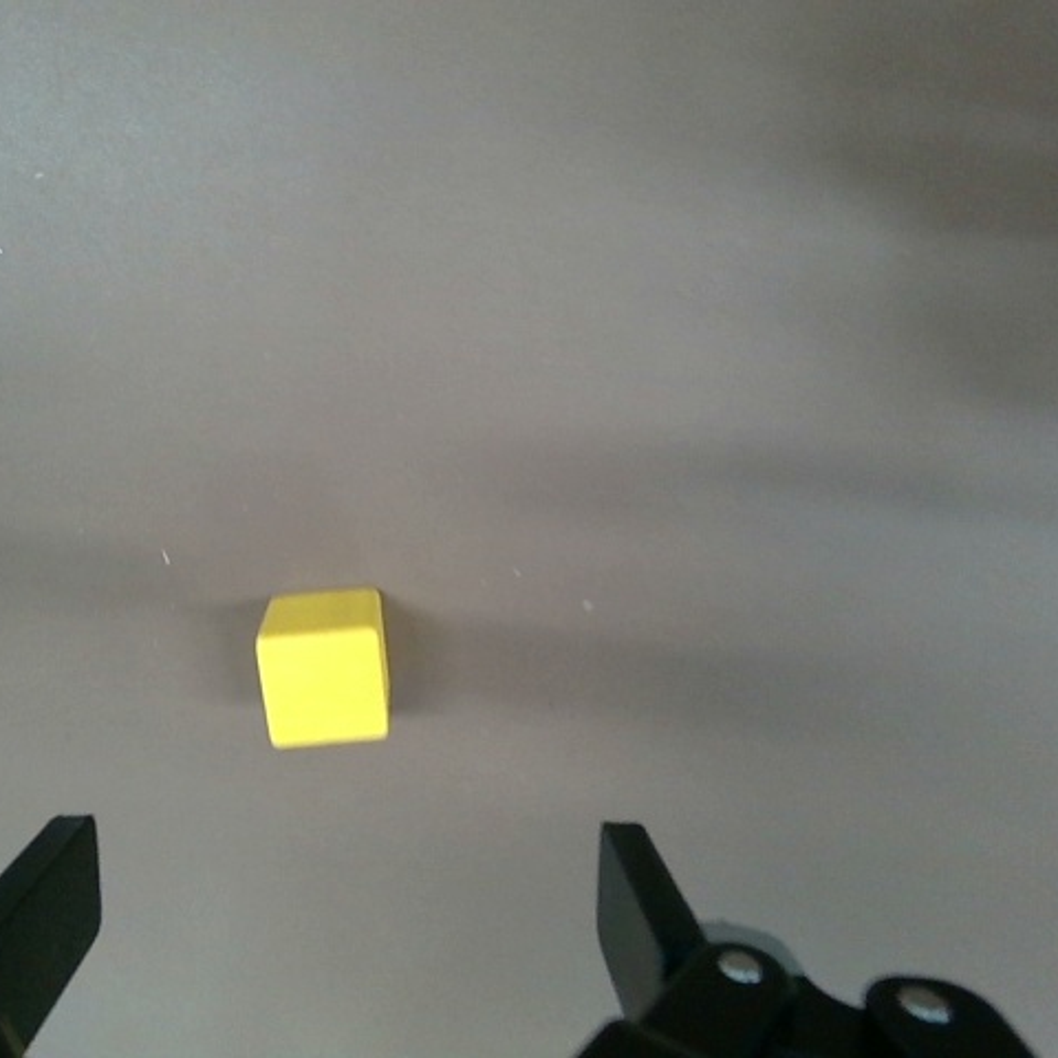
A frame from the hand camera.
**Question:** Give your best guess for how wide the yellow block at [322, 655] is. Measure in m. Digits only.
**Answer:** 0.051

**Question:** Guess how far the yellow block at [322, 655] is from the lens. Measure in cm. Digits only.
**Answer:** 34.6

